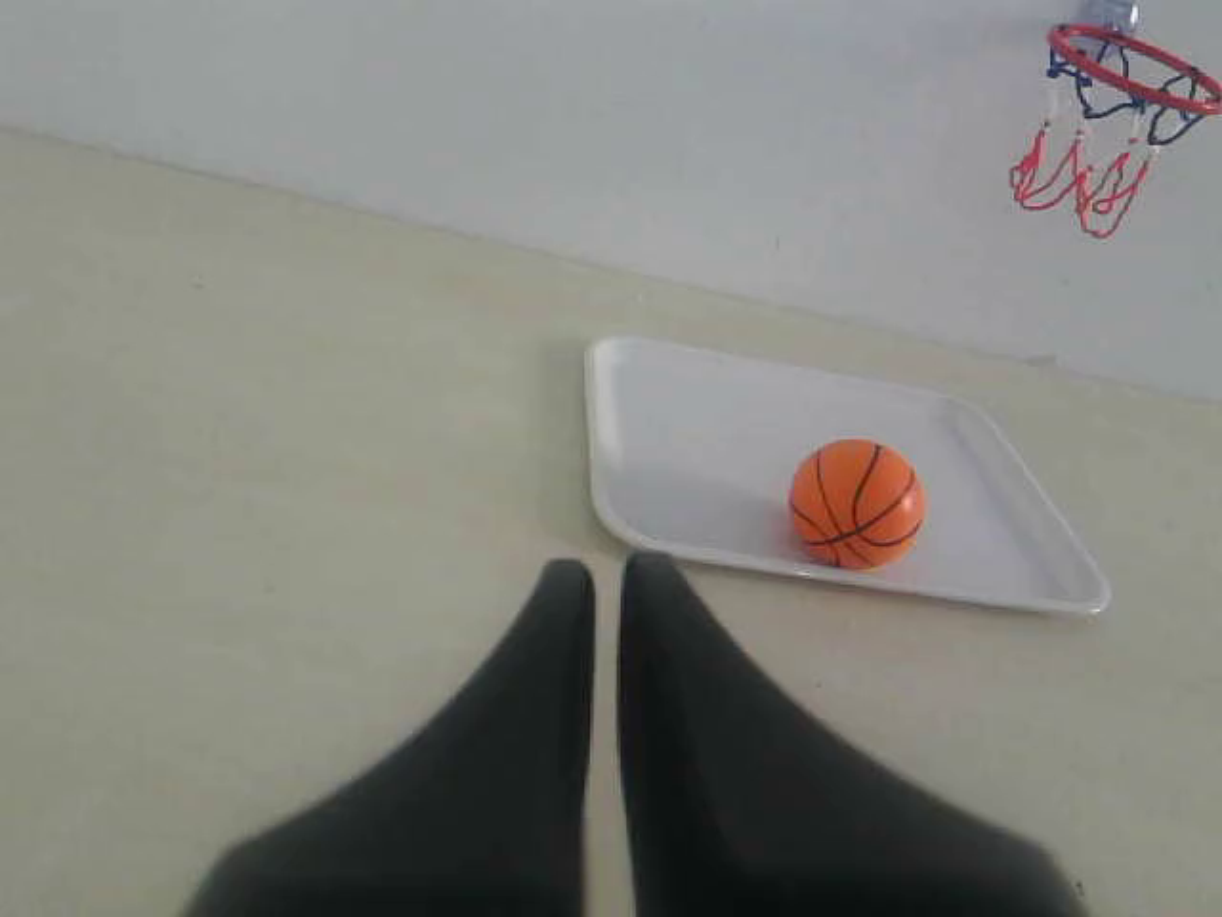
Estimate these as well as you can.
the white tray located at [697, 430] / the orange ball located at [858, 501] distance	12.4 cm
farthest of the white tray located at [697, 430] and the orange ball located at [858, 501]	the white tray
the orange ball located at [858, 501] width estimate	5.9 cm
